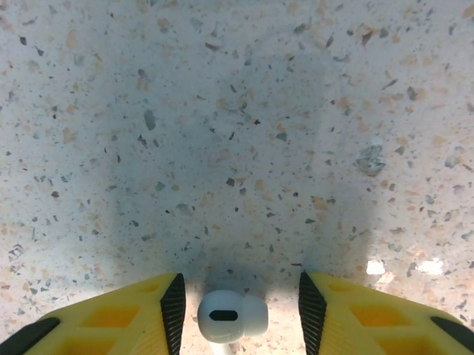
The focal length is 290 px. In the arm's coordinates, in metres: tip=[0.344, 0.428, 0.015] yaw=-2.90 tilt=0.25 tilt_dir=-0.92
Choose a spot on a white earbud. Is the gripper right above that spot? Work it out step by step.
White earbud: at (230, 316)
Spot straight below the gripper: (242, 288)
Error right in the picture ≈ -0.003 m
Error up in the picture ≈ -0.003 m
Picture right, in the arm's axes = (cos(yaw), sin(yaw)) = (cos(-2.90), sin(-2.90)) = (-0.971, -0.239)
Picture up, in the arm's axes = (-sin(yaw), cos(yaw)) = (0.239, -0.971)
Move = error right × picture right + error up × picture up = -0.003 × (-0.971, -0.239) + (-0.003) × (0.239, -0.971) = (0.002, 0.004) m
Target = tip + move = (0.344, 0.428) + (0.002, 0.004) = (0.346, 0.432) m
Length of the move = √(0.002² + 0.004²) = 0.004 m
Lined up (within 0.02 m)? 0.004 < 0.02, so yes
